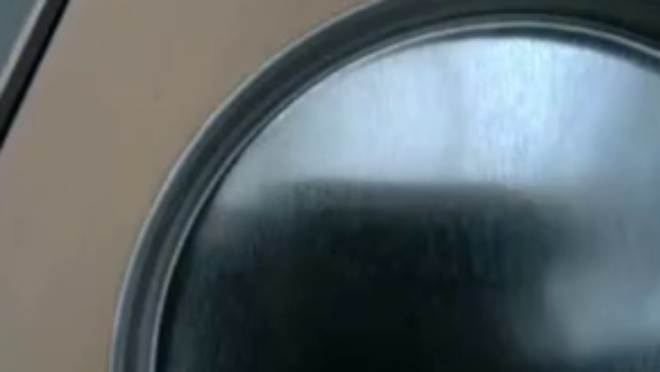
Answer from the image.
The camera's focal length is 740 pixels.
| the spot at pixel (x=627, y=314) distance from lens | 2.4 inches |
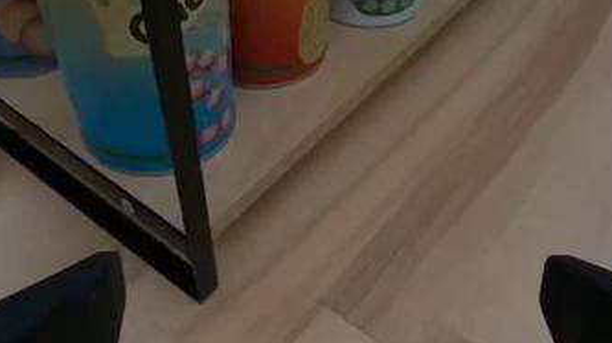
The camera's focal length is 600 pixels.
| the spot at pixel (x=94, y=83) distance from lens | 7.9 inches |
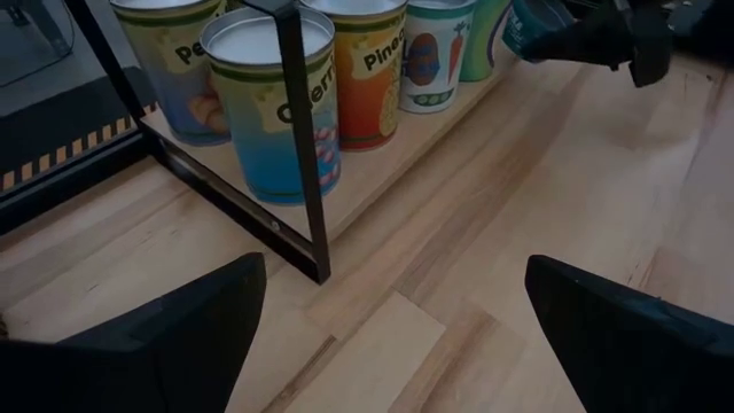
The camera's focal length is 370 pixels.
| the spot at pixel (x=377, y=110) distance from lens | 9.9 inches |
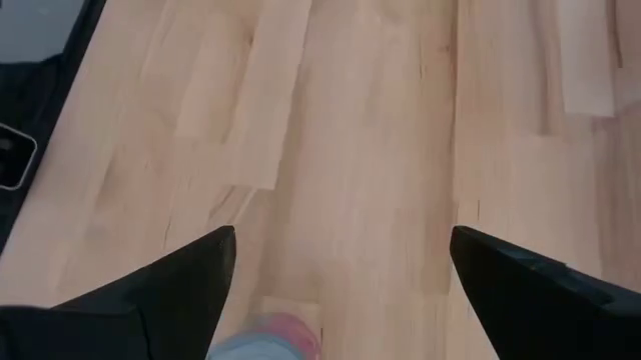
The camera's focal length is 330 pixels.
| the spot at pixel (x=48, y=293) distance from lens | 9.2 inches |
